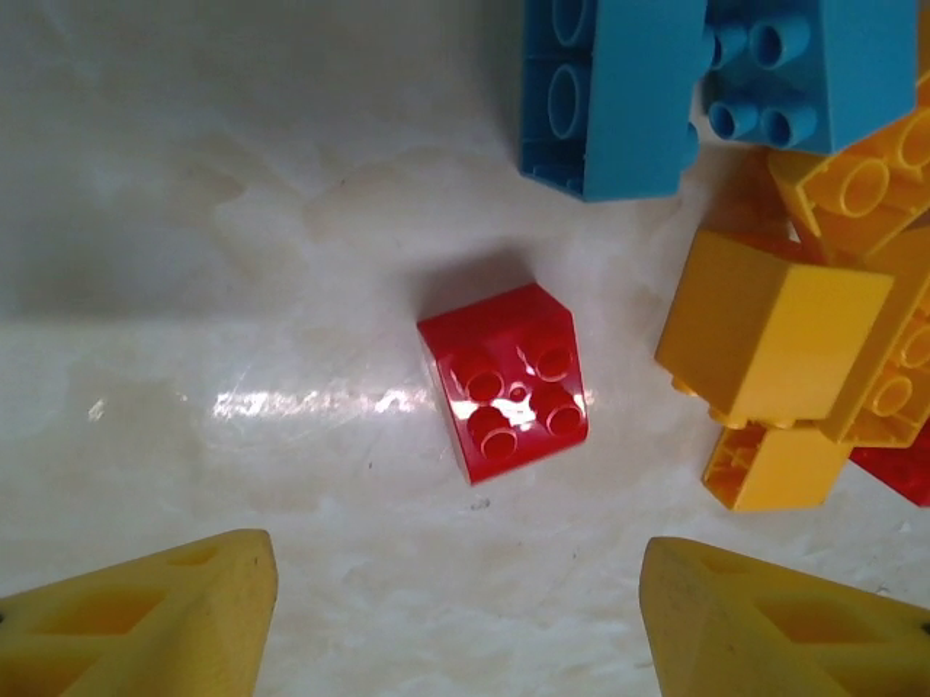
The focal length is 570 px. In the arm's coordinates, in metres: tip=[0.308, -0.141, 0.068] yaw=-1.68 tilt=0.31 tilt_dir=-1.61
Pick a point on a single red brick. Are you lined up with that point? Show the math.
Single red brick: at (506, 382)
Spot straight below the gripper: (389, 398)
Gap right in the picture: about 0.022 m
Gap up in the picture: about 0.011 m
Picture right, in the arm's axes = (cos(yaw), sin(yaw)) = (cos(-1.68), sin(-1.68)) = (-0.109, -0.994)
Picture up, in the arm's axes = (-sin(yaw), cos(yaw)) = (0.994, -0.109)
Move = gap right * picture right + gap up * picture up = 0.022 * (-0.109, -0.994) + 0.011 * (0.994, -0.109) = (0.009, -0.023) m
Target = tip + move = (0.308, -0.141) + (0.009, -0.023) = (0.317, -0.164) m
Distance to move = sqrt(0.009^2 + (-0.023)^2) = 0.025 m
Lined up (within 0.02 m)? 0.025 >= 0.02, so no
